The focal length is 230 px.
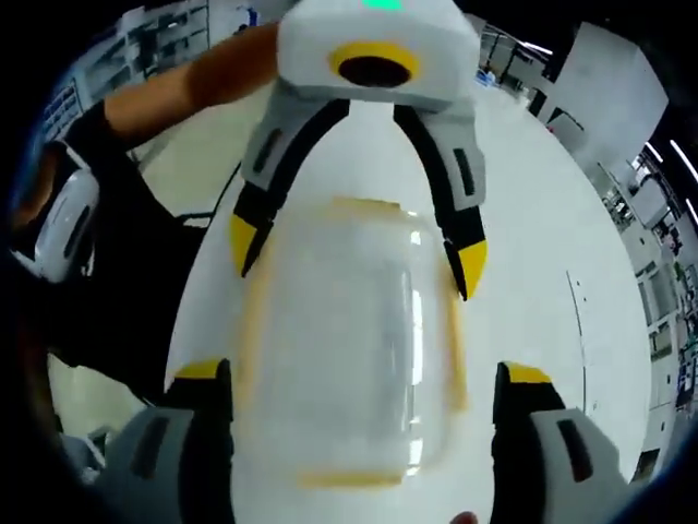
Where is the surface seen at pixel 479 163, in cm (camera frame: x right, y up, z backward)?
(6.4, 5.5, -10.4)

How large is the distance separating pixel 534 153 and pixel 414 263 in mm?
674

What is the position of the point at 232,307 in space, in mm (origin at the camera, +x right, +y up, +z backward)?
(-131, -43, -208)

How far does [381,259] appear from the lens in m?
0.26

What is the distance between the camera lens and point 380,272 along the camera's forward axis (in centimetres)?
24.7

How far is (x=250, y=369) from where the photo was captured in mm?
183

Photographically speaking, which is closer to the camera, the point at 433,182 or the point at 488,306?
the point at 433,182

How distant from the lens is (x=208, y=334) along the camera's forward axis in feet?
0.62

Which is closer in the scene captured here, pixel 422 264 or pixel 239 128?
pixel 422 264

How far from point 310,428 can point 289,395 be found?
0.04 metres

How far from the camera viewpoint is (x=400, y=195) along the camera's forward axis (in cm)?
30.9

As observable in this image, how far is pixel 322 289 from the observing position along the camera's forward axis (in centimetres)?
23.0

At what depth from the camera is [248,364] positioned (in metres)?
0.18

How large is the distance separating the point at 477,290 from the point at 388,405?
16.5cm

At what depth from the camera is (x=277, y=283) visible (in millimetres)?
227

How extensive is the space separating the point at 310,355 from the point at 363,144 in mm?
341

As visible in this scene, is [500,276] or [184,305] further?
[500,276]

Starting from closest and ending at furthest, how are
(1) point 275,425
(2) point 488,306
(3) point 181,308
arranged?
(1) point 275,425 < (3) point 181,308 < (2) point 488,306

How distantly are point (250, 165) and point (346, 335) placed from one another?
0.17m

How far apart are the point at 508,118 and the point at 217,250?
3.498 ft

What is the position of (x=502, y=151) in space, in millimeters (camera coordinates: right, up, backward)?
(363, 292, -455)

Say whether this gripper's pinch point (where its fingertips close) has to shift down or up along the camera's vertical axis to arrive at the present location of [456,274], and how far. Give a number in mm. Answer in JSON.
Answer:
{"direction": "up", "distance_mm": 49}

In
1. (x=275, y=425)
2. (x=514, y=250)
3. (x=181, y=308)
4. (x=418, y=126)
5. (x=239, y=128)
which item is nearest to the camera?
(x=418, y=126)

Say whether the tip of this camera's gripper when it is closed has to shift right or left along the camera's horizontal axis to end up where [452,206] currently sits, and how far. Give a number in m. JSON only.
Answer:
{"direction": "right", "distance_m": 0.039}

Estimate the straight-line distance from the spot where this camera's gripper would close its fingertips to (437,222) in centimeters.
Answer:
8.9

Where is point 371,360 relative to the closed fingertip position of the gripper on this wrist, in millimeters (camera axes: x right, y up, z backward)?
(-1, -34, -74)

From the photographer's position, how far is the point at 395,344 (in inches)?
8.34
